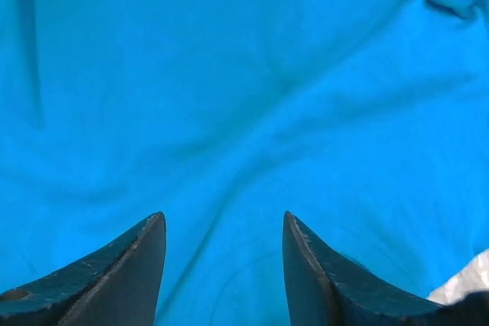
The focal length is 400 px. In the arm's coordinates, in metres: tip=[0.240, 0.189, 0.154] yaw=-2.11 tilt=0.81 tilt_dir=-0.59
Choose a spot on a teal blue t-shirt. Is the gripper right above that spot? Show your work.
Teal blue t-shirt: at (355, 81)
Where the gripper would land: (222, 189)
Error right in the picture ≈ 0.089 m
Error up in the picture ≈ 0.071 m
Picture right, in the arm's axes = (cos(yaw), sin(yaw)) = (cos(-2.11), sin(-2.11)) = (-0.513, -0.858)
Picture up, in the arm's axes = (-sin(yaw), cos(yaw)) = (0.858, -0.513)
Move = error right × picture right + error up × picture up = 0.089 × (-0.513, -0.858) + 0.071 × (0.858, -0.513) = (0.015, -0.113) m
Target = tip + move = (0.240, 0.189) + (0.015, -0.113) = (0.255, 0.076) m
Length of the move = √(0.015² + (-0.113)²) = 0.114 m
Lined up (within 0.02 m)? 0.114 ≥ 0.02, so no
